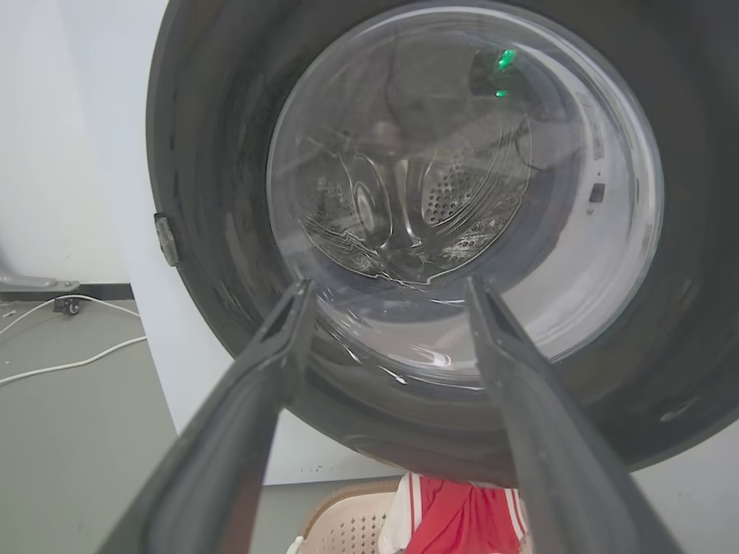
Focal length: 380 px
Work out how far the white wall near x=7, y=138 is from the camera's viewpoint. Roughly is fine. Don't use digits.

eighty-six centimetres

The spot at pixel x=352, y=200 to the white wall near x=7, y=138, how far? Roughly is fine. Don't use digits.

ninety-four centimetres

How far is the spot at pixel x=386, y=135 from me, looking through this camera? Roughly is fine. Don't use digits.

thirty-nine centimetres

